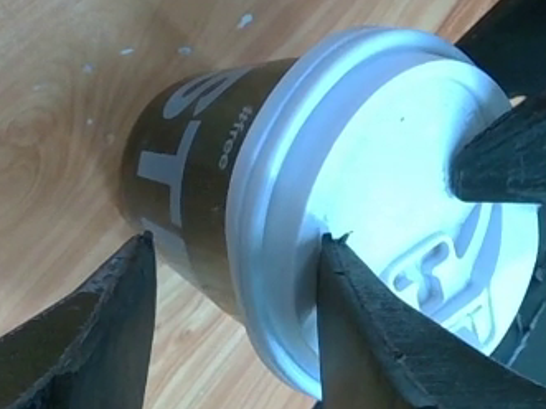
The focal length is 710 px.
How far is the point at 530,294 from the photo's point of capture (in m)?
0.38

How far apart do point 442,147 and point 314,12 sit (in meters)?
0.12

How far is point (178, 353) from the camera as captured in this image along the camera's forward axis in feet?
0.83

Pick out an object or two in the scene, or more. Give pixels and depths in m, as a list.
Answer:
- cup wall (188, 164): 0.175 m

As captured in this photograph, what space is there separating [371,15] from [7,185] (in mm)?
155

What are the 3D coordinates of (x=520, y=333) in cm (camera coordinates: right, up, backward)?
(12.8, -6.7, -37.9)

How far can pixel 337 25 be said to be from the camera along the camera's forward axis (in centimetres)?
27.0

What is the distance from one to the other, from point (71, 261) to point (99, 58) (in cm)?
6.4

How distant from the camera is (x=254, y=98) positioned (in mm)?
164

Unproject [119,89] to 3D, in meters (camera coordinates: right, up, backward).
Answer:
(-0.048, 0.036, -0.221)

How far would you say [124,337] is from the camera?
0.340ft

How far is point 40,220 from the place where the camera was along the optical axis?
213 mm

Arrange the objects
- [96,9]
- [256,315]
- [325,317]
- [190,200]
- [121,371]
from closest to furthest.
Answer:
[121,371], [325,317], [256,315], [190,200], [96,9]

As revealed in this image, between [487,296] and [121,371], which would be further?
[487,296]

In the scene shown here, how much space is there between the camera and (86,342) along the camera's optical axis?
0.09m

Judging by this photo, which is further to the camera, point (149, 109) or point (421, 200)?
point (149, 109)

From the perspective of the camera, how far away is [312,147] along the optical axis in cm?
14.3

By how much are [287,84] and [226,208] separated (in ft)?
0.10
